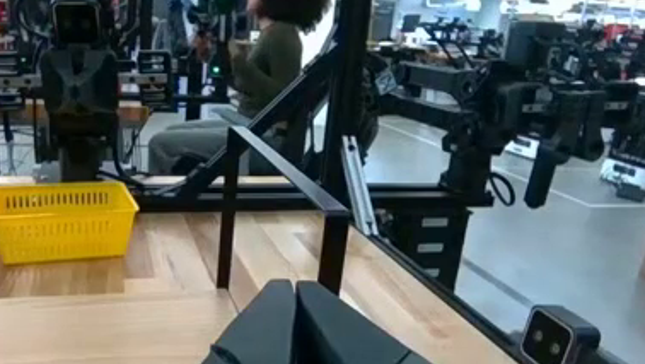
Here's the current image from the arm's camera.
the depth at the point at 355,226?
The distance between the lens and the point at 355,226 is 78.7 centimetres.

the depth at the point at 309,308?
The distance between the lens and the point at 309,308 is 8.8 centimetres.

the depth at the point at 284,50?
The distance between the lens and the point at 284,50 is 189.1 centimetres.

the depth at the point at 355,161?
The distance between the lens and the point at 355,161 is 81.3 centimetres.

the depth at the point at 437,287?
The distance between the lens and the point at 437,287 is 61.3 centimetres.

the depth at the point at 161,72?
The distance between the lens and the point at 161,72 is 60.7 centimetres.

